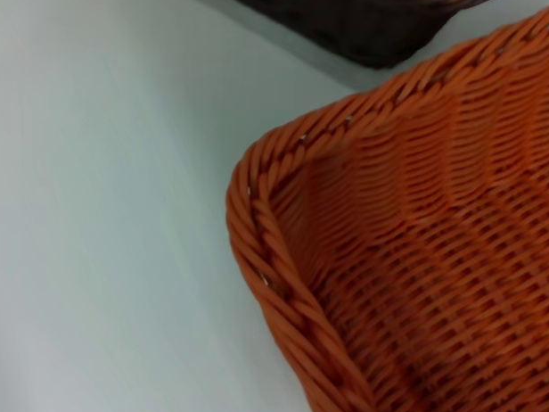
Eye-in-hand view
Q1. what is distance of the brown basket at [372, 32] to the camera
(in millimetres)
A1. 260 mm

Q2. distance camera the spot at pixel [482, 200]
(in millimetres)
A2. 264 mm

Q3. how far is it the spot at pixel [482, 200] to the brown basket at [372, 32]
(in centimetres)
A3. 9.7 cm

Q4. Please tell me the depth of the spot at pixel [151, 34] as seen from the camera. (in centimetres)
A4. 29.5 cm

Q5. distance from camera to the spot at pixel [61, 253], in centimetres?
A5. 24.4 cm

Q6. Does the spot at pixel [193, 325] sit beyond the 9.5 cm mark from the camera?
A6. Yes

